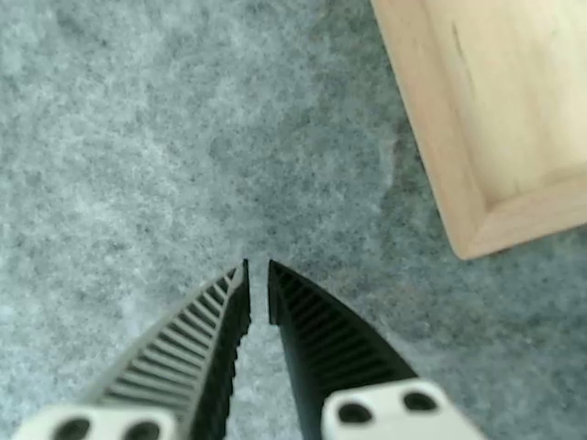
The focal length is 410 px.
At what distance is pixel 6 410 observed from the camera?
148 mm

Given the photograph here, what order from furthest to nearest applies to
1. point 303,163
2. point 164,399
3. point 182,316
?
point 303,163, point 182,316, point 164,399

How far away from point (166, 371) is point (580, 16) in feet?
0.418

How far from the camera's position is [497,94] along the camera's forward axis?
107 millimetres

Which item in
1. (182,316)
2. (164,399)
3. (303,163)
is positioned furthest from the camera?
(303,163)

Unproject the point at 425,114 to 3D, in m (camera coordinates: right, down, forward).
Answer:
(0.034, -0.028, 0.106)

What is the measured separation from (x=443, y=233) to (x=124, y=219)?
96mm

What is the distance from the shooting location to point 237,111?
0.118 m

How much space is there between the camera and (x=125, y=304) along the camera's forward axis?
13.5 centimetres

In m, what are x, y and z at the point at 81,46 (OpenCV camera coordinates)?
(-0.061, -0.051, 0.119)

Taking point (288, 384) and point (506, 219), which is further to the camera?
point (288, 384)

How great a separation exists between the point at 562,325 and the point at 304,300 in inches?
3.06

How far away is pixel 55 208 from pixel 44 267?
0.020 meters

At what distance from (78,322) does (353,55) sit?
12.0cm

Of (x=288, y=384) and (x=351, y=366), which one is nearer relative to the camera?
(x=351, y=366)

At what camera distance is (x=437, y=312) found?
0.407ft

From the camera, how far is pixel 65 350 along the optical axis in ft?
0.460

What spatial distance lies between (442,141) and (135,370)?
3.53 inches

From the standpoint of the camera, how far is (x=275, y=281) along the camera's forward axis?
115mm

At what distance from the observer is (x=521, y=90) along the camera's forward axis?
10.6 centimetres

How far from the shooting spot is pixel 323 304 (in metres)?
0.104

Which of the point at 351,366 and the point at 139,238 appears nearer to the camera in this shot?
the point at 351,366

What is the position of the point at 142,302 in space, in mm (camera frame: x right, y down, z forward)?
(-48, 26, 134)
